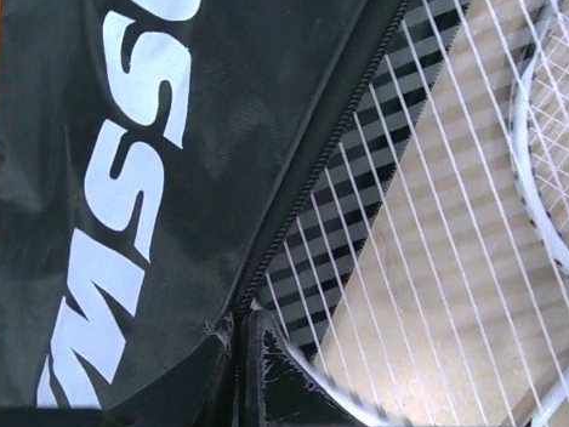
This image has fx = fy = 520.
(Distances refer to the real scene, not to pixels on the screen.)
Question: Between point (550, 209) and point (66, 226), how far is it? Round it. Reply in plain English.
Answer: The distance is about 21 cm.

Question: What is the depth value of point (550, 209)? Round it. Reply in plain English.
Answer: Around 23 cm.

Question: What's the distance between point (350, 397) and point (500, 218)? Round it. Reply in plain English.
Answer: Somewhere around 11 cm.

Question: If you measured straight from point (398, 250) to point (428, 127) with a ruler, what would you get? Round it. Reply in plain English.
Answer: About 6 cm apart.

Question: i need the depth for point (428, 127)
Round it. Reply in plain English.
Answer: 24 cm.

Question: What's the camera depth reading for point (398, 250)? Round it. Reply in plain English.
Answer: Around 24 cm.

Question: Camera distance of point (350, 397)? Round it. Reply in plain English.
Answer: Looks like 25 cm.

